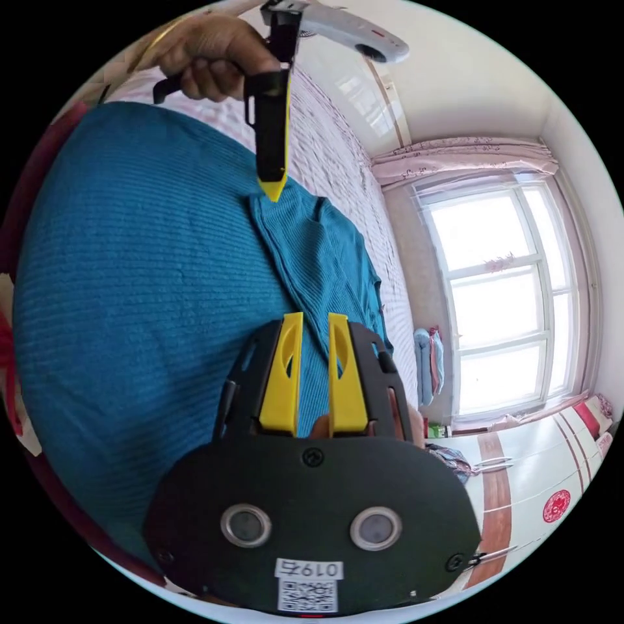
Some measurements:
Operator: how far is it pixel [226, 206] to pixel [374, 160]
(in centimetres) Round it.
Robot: Approximately 295 cm.
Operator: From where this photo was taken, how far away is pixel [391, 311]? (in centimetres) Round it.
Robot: Approximately 101 cm.
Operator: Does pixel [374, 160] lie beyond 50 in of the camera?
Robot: Yep.
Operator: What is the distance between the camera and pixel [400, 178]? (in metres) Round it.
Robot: Approximately 2.04 m.
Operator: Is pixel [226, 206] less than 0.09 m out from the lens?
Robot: Nope.
